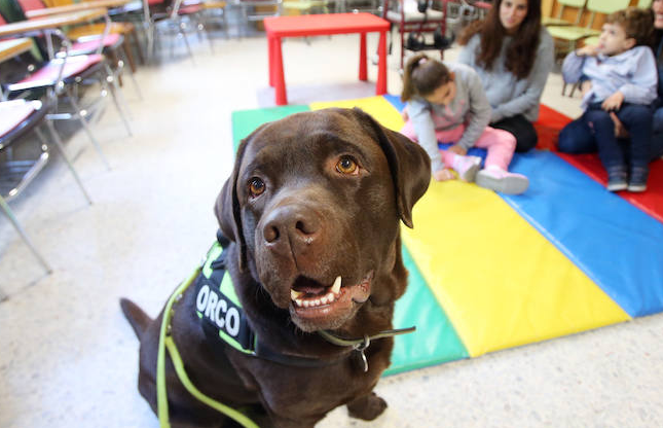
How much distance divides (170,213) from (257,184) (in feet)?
6.33

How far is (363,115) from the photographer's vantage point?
0.99m

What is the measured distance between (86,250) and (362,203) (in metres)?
2.10

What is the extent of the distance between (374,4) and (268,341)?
9.77 m

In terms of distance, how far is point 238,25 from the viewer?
28.4 ft

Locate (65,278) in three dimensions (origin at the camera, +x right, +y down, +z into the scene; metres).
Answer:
(-1.37, 0.33, 2.20)

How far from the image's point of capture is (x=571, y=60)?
2981 mm

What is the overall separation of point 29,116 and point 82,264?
2.93 feet

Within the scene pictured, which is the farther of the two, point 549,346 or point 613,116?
point 613,116

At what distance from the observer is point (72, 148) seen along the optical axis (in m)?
3.67

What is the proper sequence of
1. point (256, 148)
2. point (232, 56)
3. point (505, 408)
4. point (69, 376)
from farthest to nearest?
point (232, 56) → point (69, 376) → point (505, 408) → point (256, 148)

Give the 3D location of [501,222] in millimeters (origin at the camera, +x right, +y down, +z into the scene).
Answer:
(999, 50, 2235)

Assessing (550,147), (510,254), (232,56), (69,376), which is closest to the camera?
(69,376)

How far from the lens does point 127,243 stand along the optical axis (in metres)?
2.41

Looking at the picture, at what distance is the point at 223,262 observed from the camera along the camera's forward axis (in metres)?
1.10

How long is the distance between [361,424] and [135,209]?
6.77 ft

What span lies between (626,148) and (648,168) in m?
0.24

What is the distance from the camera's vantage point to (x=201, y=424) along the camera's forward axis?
1.29 meters

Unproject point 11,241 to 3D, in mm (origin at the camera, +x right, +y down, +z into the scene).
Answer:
(-1863, 153, 2505)

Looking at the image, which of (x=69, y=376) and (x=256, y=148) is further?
(x=69, y=376)

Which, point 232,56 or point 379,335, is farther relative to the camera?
point 232,56

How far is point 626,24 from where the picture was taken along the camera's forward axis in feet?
8.39

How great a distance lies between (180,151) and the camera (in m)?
3.45
